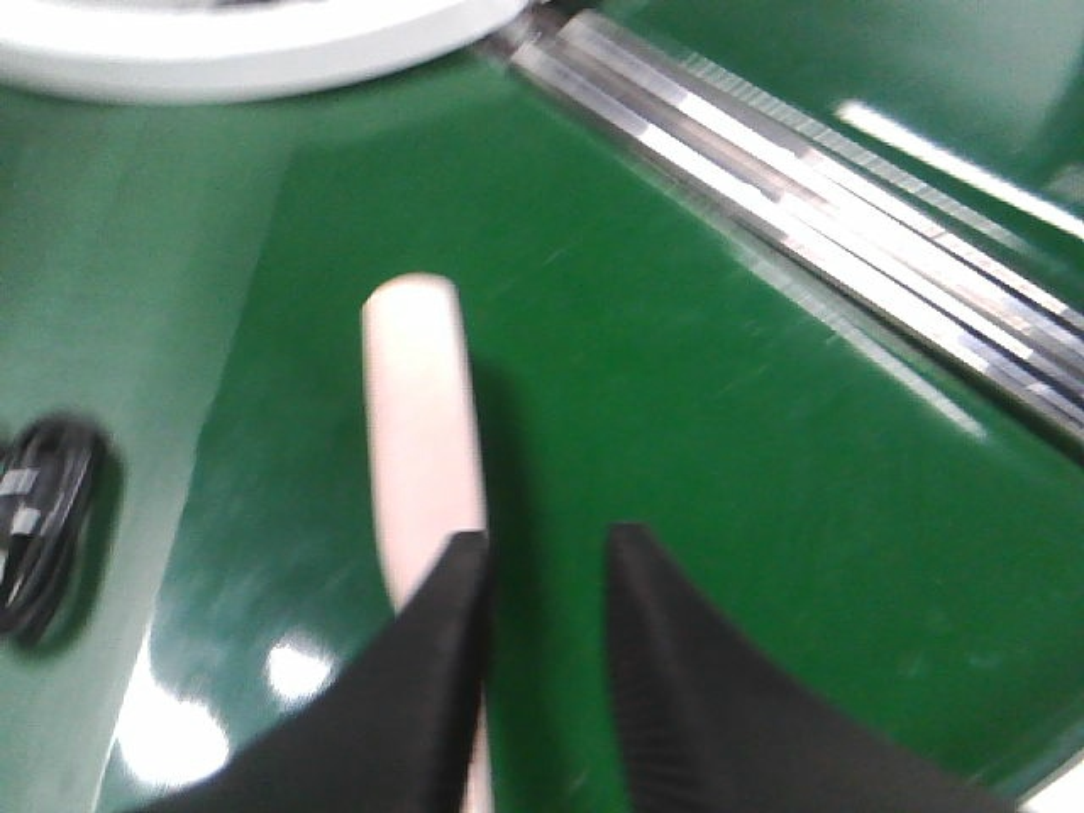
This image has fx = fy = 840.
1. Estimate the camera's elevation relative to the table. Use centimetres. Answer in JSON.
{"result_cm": 32.1}
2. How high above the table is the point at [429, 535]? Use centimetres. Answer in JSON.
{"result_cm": 5.7}
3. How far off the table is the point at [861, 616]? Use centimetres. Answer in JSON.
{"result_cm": 0.0}
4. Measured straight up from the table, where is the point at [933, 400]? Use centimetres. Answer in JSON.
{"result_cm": 0.0}
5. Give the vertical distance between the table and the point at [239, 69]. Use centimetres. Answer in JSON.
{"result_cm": 2.3}
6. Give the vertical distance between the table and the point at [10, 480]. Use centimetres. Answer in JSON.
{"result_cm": 2.2}
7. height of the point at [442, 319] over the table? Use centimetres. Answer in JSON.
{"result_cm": 5.8}
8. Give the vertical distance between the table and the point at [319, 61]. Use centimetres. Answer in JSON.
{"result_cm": 2.2}
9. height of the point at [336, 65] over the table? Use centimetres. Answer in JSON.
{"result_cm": 1.8}
